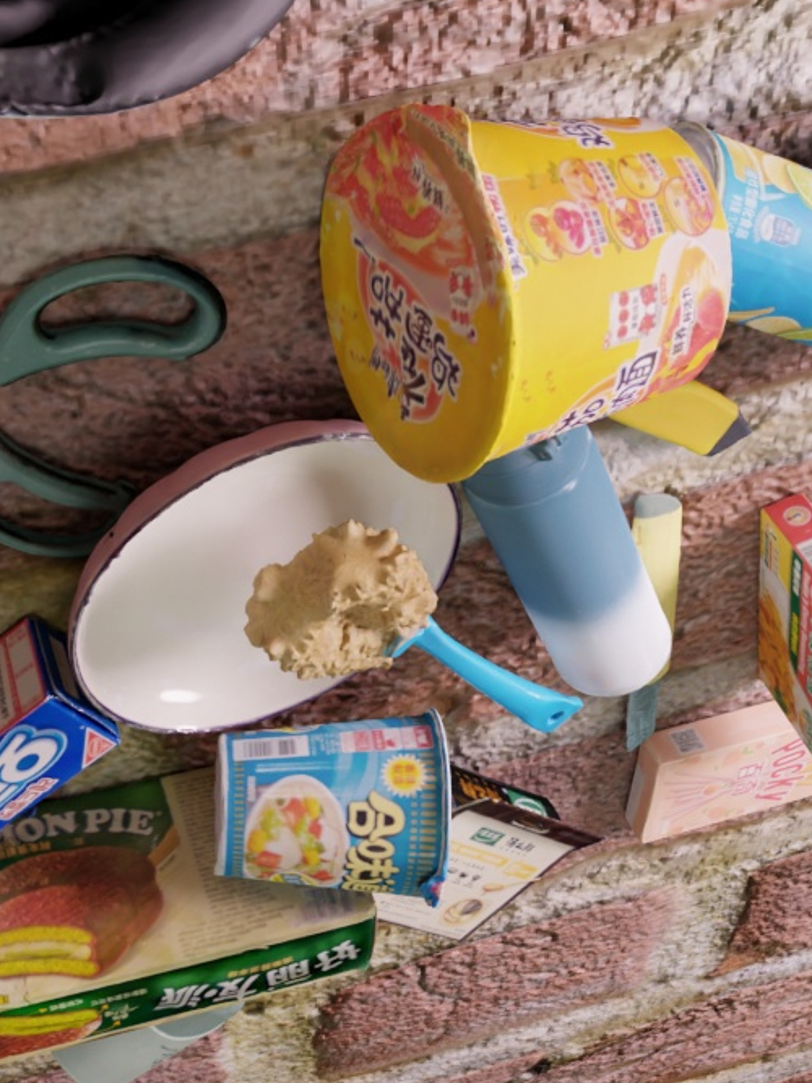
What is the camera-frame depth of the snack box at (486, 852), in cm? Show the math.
Opposite edges: (533, 793), (443, 936)
Real size across the view ≈ 10.2 cm
Apparent size = √((533 - 443)² + (936 - 793)²) = 169 px
Focal length ≈ 1490 px
Depth = focal length × real size / apparent size = 1490 × 10.2 / 169 = 89.9 cm
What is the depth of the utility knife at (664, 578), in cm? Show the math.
Opposite edges: (656, 493), (648, 738)
Real size across the view ≈ 13.7 cm
Apparent size = √((656 - 648)² + (738 - 493)²) = 245 px
Depth = focal length × real size / apparent size = 1490 × 13.7 / 245 = 83.3 cm
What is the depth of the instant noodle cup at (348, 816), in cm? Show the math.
Opposite edges: (216, 804), (452, 805)
Real size across the view ≈ 11.7 cm
Apparent size = √((452 - 216)² + (805 - 804)²) = 236 px
Depth = focal length × real size / apparent size = 1490 × 11.7 / 236 = 73.9 cm
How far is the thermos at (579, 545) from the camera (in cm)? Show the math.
Opposite edges: (521, 449), (629, 692)
Real size across the view ≈ 12.7 cm
Apparent size = √((629 - 521)² + (692 - 449)²) = 266 px
Depth = focal length × real size / apparent size = 1490 × 12.7 / 266 = 71.1 cm
